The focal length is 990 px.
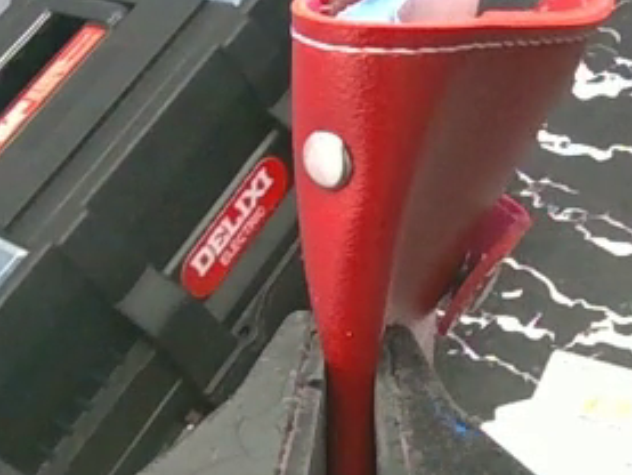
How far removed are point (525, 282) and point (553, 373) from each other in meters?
0.07

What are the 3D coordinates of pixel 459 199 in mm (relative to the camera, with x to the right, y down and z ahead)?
(18, -5, 122)

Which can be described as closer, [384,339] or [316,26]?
[316,26]

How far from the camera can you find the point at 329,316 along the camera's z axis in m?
0.12

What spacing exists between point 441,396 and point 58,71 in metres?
0.42

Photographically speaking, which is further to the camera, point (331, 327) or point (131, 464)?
point (131, 464)

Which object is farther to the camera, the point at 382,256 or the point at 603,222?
the point at 603,222

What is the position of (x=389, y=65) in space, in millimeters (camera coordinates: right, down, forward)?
(8, -18, 104)

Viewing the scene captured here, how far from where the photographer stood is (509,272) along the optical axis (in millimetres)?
569

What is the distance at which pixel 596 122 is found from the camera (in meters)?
0.61

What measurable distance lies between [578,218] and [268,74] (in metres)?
0.22

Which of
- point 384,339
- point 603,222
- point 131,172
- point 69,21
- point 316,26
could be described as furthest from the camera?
point 603,222

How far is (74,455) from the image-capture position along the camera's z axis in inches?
16.75

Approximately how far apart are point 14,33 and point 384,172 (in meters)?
0.46

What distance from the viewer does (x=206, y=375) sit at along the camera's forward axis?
457 mm

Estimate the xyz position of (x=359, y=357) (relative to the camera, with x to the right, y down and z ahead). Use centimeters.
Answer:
(0.6, 1.5, 12.2)

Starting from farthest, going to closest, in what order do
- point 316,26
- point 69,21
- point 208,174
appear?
point 69,21 → point 208,174 → point 316,26

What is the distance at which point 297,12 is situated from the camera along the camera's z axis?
10.7cm

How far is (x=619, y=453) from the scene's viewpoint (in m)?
0.47

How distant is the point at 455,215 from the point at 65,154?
34.2 centimetres

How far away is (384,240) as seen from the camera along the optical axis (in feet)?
0.38

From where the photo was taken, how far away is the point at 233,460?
0.300 ft

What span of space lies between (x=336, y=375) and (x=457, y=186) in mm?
28
